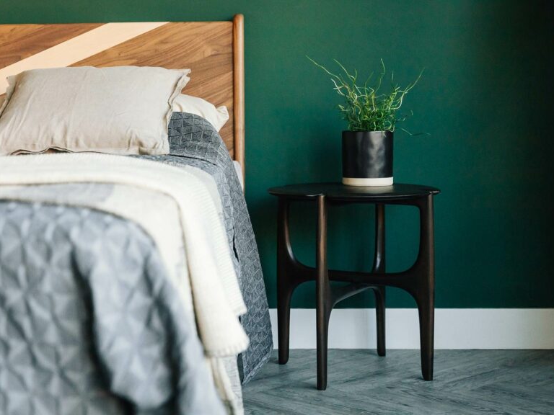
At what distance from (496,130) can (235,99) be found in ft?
3.18

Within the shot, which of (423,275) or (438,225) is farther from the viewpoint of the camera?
(438,225)

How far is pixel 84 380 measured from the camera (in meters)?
1.13

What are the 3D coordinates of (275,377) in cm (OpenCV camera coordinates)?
(-1, 55, 224)

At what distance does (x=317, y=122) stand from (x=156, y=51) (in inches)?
25.7

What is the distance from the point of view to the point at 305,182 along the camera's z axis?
2.60m

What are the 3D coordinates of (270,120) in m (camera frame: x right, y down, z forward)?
(-0.02, -0.33, 2.60)

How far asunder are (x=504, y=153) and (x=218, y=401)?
174cm

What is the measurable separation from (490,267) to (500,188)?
30 centimetres

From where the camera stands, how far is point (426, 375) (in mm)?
2162

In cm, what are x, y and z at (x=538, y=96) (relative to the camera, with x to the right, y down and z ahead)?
(96, -41, 251)

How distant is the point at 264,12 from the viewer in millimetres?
2577

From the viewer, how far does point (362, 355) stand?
2.46m

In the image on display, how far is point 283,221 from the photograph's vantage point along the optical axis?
2332 millimetres

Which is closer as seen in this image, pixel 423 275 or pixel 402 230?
pixel 423 275

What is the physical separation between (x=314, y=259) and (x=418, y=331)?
47 cm

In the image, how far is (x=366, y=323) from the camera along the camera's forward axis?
2561 millimetres

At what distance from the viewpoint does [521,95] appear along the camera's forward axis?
251 centimetres

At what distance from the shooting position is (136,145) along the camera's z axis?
2.06 m

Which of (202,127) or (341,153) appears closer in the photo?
(202,127)

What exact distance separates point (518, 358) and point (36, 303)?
180cm
